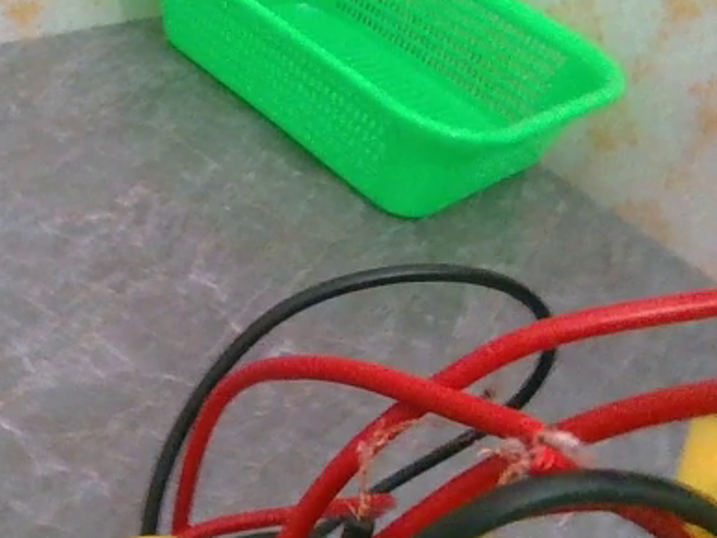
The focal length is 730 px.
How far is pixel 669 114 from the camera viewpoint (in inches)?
25.38

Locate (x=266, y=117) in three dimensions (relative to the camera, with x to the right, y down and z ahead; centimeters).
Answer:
(-7.4, -12.0, 58.2)

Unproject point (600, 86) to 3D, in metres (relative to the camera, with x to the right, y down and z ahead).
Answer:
(0.188, -0.143, 0.601)

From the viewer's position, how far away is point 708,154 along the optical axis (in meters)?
0.636

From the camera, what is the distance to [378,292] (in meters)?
0.474

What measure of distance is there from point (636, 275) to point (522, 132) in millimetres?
169

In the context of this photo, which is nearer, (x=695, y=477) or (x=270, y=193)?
(x=695, y=477)

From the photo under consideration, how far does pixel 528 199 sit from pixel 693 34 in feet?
0.596

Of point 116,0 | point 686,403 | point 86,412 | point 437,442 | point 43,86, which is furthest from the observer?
point 116,0

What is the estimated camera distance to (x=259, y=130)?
577mm

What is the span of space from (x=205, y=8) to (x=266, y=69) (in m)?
0.073

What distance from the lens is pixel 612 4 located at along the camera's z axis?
646 millimetres

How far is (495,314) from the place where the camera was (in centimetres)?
49.2

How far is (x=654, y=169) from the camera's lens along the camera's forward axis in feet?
2.190

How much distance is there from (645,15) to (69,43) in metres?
0.476

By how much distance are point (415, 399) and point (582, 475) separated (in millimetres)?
23

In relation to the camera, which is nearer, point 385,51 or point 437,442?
point 437,442

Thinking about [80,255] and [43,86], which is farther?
[43,86]

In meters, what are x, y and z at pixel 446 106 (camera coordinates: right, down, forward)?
(0.078, -0.147, 0.681)

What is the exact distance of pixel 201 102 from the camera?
0.584 metres

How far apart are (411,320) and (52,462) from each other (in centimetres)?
23.3

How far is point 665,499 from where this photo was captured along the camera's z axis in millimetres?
75

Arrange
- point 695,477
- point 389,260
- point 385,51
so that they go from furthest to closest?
point 385,51, point 389,260, point 695,477
